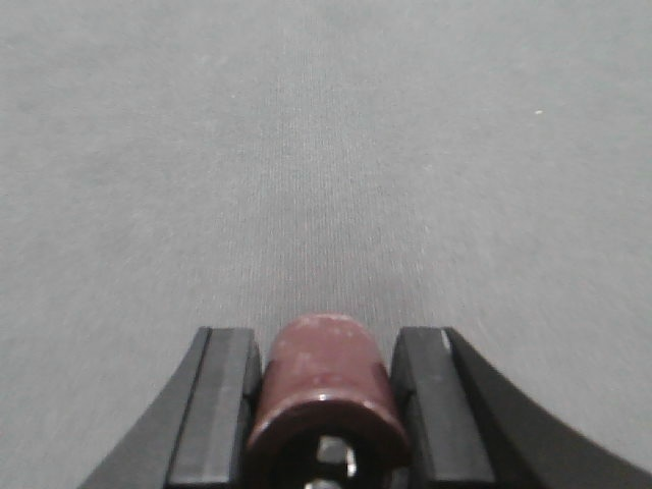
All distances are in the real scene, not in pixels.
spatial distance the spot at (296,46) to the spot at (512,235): 24.2 centimeters.
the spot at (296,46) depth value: 43.0 centimeters.
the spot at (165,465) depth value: 7.2 centimeters.
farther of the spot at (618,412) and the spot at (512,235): The spot at (512,235).
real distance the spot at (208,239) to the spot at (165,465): 25.2 centimeters.
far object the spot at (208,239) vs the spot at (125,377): The spot at (208,239).
